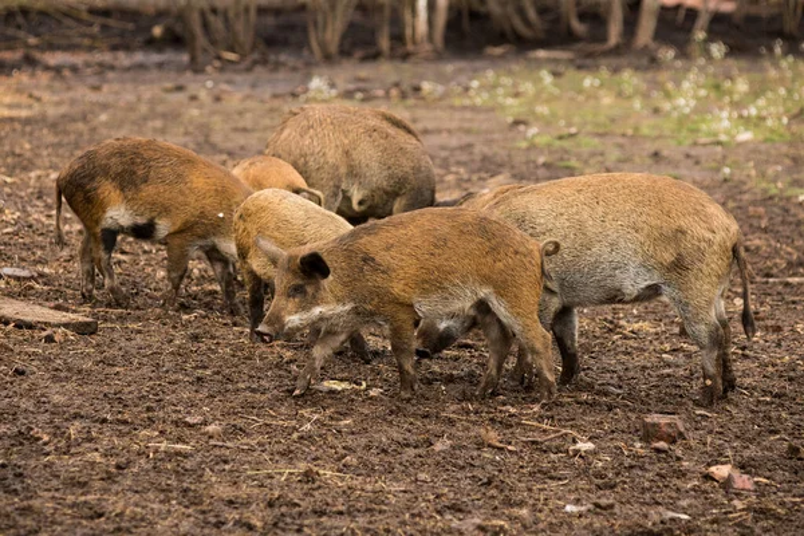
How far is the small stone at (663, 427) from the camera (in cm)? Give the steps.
Edges: (641, 427), (685, 430)
True span ≈ 20.5 cm
Apparent span = √((685 - 641)² + (430 - 427)²) = 44 px
Focal length ≈ 2590 px
Depth = focal length · true span / apparent span = 2590 · 20.5 / 44 = 1206.7 cm
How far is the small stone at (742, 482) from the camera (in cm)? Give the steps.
Edges: (726, 480), (754, 480)
True span ≈ 12.2 cm
Apparent span = 754 - 726 = 28 px
Depth = focal length · true span / apparent span = 2590 · 12.2 / 28 = 1128.5 cm
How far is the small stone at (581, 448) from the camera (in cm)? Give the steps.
Edges: (567, 450), (595, 446)
True span ≈ 13.1 cm
Apparent span = √((595 - 567)² + (450 - 446)²) = 28 px
Depth = focal length · true span / apparent span = 2590 · 13.1 / 28 = 1211.8 cm
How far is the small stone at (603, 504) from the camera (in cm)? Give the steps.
Edges: (592, 504), (616, 504)
True span ≈ 9.9 cm
Apparent span = 616 - 592 = 24 px
Depth = focal length · true span / apparent span = 2590 · 9.9 / 24 = 1068.4 cm
